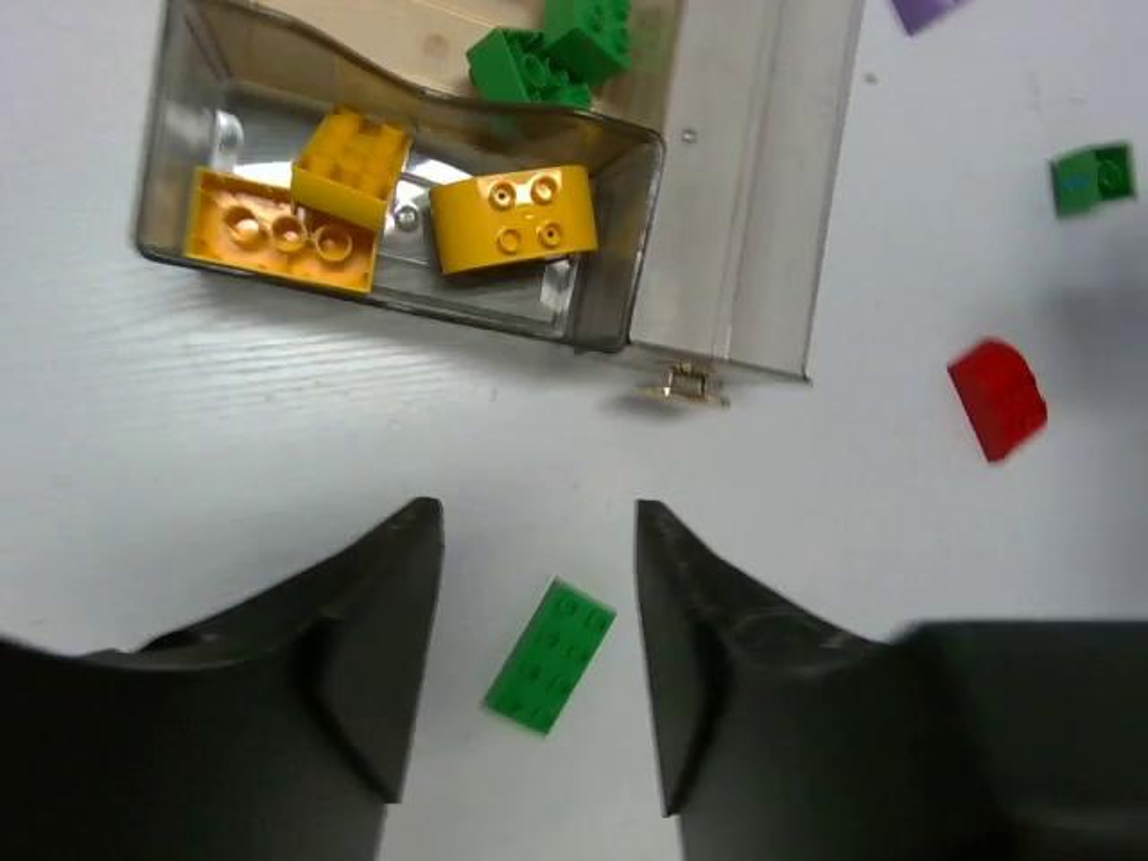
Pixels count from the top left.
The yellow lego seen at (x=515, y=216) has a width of 3.1 cm.
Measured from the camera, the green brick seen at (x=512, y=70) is 26.0 cm away.
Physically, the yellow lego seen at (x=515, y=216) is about 5.9 cm in length.
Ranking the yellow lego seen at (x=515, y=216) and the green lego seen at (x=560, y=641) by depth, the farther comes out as the green lego.
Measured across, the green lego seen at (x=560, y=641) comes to 3.3 cm.
